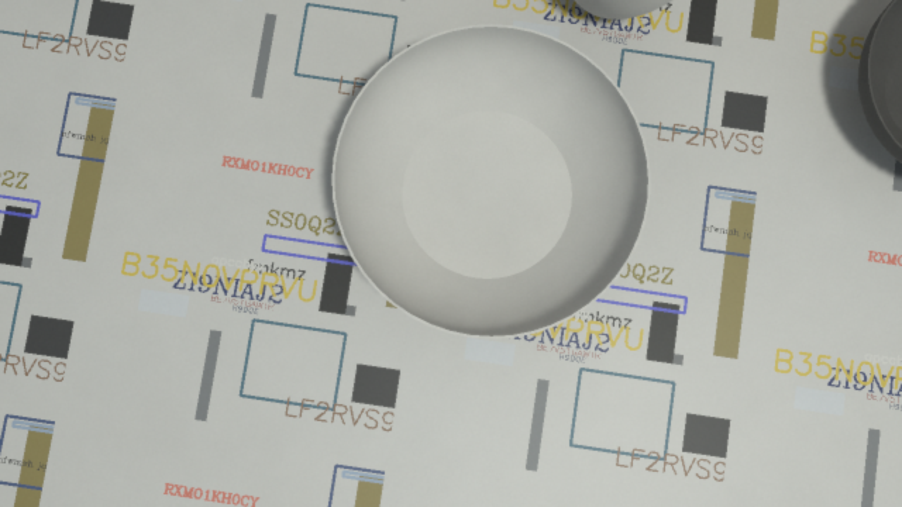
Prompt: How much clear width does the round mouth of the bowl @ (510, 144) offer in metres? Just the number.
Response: 0.171

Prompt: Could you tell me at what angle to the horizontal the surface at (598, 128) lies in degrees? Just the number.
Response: 51

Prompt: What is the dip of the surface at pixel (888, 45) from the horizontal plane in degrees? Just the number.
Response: 33

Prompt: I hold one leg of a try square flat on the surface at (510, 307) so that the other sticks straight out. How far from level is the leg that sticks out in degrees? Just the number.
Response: 43

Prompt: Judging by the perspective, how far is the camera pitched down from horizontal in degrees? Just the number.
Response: 85

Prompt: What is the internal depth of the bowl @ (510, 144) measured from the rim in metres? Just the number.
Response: 0.051

